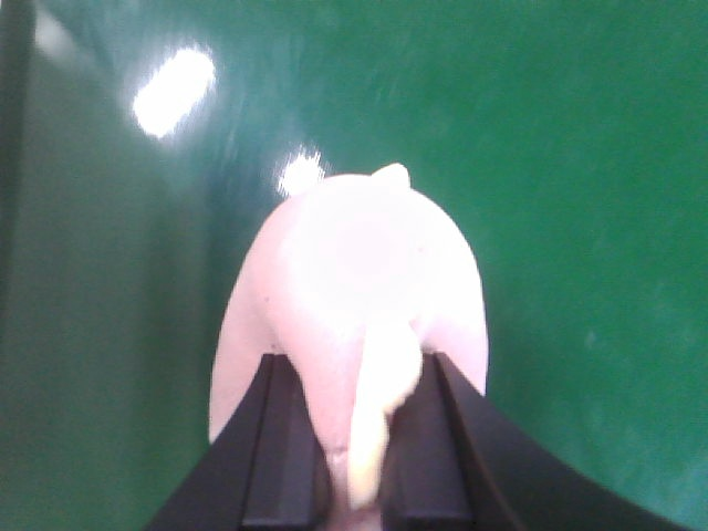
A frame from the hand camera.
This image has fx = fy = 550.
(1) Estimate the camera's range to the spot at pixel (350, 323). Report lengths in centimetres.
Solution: 10.0
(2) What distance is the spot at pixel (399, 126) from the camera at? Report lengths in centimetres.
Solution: 19.8
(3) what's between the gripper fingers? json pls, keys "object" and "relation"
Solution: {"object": "pale pink soft item", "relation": "between the gripper fingers"}
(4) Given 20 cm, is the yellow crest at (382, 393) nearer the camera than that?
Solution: yes
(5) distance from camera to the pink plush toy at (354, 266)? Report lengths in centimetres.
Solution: 10.6
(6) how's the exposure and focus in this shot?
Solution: The shot is soft and blurry, and the pale object in the middle is overexposed.
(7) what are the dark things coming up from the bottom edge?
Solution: They're the dark fingers of the gripper.
